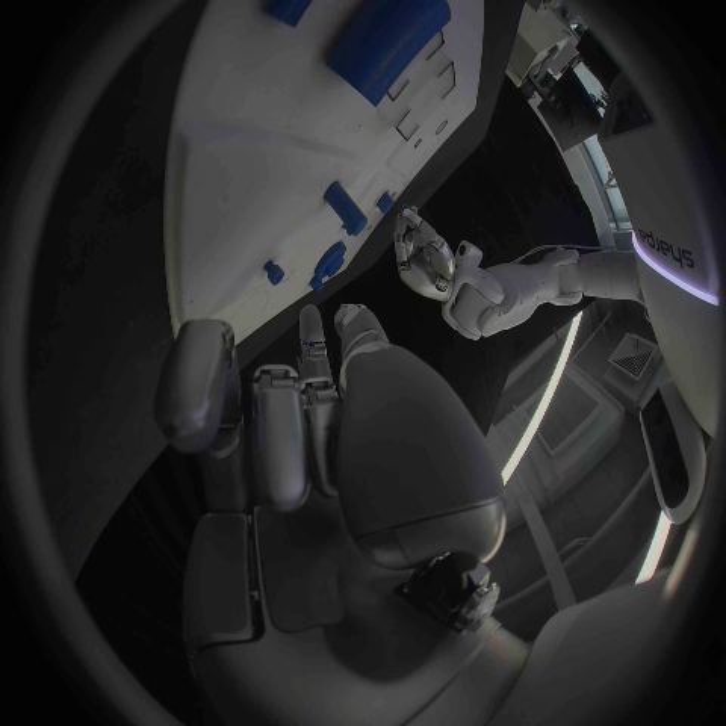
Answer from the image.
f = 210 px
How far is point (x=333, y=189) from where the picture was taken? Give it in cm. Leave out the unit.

14.7

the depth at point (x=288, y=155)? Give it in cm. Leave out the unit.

8.9

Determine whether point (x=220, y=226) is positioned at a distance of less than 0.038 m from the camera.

no

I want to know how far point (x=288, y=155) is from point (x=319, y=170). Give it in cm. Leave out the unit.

3.8

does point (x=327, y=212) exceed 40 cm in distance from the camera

no

